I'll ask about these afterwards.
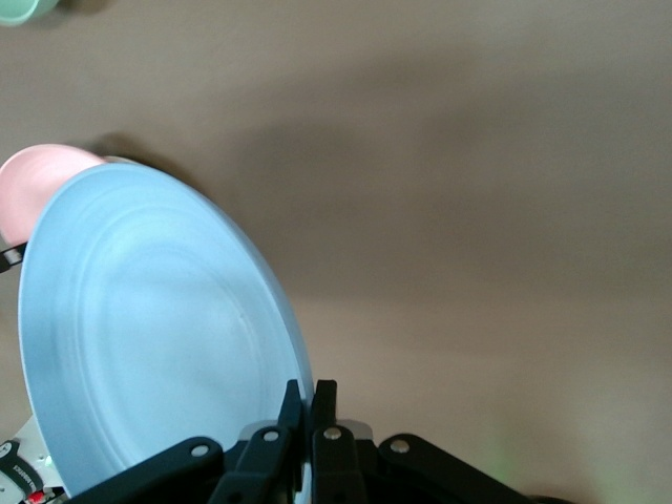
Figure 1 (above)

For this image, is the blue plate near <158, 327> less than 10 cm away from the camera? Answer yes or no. No
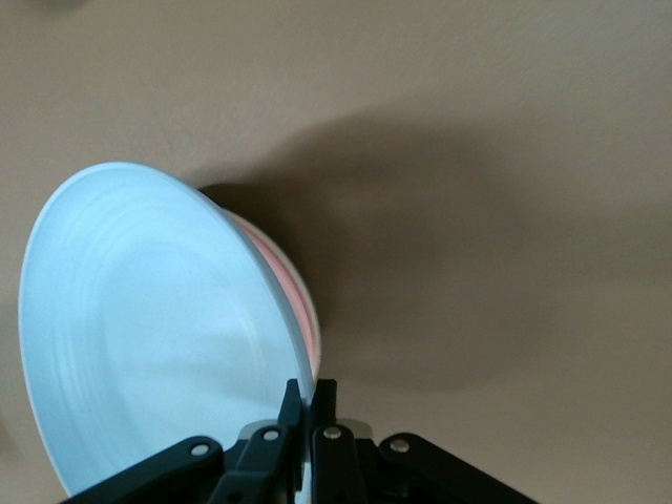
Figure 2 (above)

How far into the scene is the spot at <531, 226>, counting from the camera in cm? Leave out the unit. 23.4
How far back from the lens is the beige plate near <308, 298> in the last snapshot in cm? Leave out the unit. 28.4
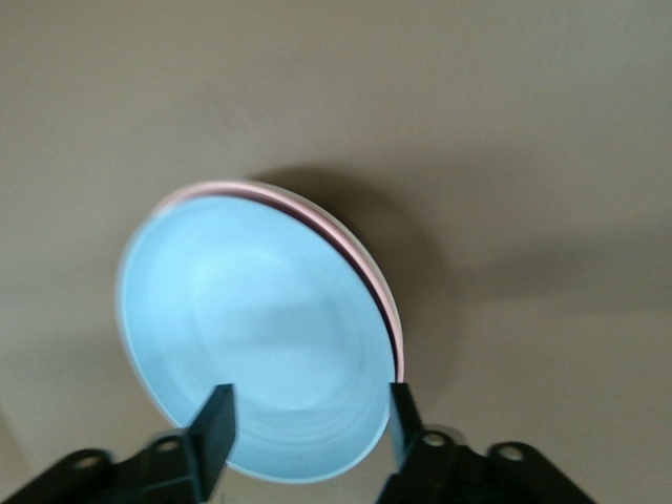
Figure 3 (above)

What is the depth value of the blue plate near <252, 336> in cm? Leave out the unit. 26.9
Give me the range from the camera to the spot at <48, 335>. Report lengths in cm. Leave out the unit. 37.0
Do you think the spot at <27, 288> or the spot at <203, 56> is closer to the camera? spot at <203, 56>
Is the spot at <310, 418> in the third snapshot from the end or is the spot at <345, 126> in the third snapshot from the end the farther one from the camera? spot at <345, 126> in the third snapshot from the end
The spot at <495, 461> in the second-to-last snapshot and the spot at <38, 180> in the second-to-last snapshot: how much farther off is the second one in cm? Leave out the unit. 5.6
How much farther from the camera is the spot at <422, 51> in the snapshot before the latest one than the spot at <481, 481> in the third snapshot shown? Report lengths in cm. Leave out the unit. 11.8
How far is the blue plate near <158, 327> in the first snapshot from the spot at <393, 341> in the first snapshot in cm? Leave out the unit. 33.8
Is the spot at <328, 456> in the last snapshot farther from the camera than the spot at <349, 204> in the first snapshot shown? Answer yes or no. No
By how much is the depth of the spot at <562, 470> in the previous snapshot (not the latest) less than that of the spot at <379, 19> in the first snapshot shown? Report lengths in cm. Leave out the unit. 7.1
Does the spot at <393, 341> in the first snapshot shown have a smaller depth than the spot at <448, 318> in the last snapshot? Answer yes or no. No
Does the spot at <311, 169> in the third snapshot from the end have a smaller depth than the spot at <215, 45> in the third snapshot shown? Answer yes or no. No
